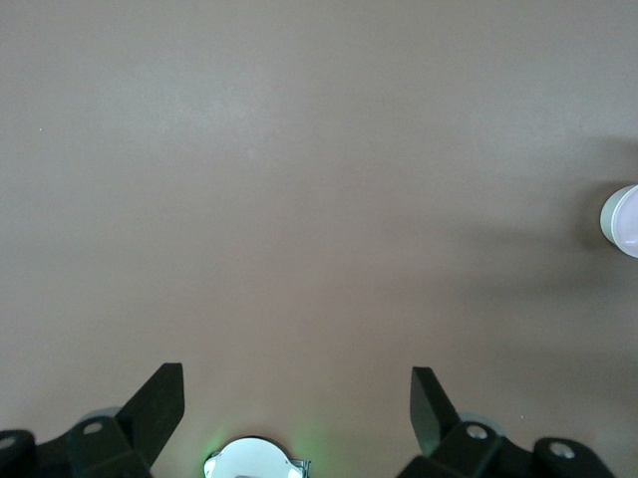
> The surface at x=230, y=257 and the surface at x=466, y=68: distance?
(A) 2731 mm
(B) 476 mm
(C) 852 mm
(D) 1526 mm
B
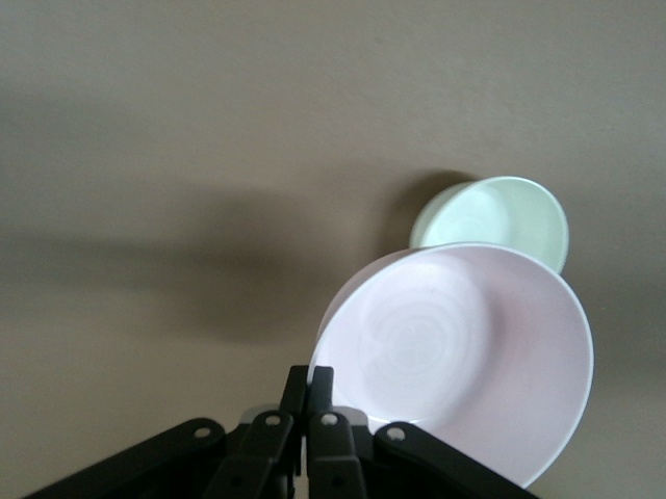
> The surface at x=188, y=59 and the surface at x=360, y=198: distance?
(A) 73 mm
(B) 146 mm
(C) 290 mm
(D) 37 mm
B
